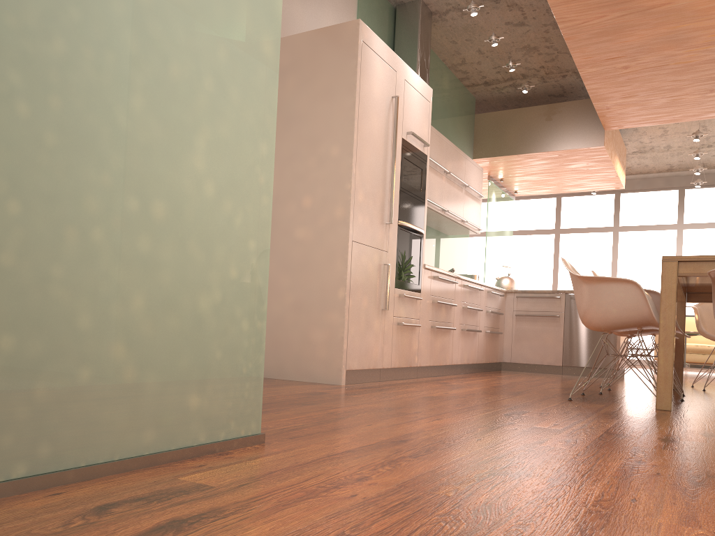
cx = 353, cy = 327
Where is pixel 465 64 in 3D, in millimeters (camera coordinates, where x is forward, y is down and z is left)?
(6894, -2946, -1259)

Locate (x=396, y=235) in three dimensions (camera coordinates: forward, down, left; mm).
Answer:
(4381, -656, -308)

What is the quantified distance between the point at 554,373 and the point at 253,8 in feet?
18.6

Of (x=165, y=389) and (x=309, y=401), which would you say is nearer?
(x=165, y=389)

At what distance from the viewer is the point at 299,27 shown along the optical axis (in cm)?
450

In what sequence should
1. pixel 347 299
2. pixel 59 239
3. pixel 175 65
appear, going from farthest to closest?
1. pixel 347 299
2. pixel 175 65
3. pixel 59 239

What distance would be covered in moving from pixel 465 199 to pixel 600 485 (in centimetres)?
544

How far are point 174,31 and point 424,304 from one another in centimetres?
363

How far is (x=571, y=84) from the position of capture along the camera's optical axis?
7.27 metres

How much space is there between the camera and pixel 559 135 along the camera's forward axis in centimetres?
732

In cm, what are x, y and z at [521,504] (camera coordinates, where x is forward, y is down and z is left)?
(121, 35, -33)

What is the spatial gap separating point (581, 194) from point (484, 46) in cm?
571

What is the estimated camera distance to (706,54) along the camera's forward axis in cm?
512

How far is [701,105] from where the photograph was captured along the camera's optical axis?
244 inches

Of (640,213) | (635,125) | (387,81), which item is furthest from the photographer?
(640,213)

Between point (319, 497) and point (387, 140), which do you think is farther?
point (387, 140)

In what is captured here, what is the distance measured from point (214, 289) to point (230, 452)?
1.37 ft

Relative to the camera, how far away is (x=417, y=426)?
221 cm

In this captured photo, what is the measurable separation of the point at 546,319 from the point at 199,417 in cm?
568

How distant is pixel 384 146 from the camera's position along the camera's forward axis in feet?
13.7

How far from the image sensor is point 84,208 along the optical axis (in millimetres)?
1213

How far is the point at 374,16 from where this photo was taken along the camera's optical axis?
5446 millimetres

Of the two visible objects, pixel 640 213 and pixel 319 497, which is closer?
pixel 319 497
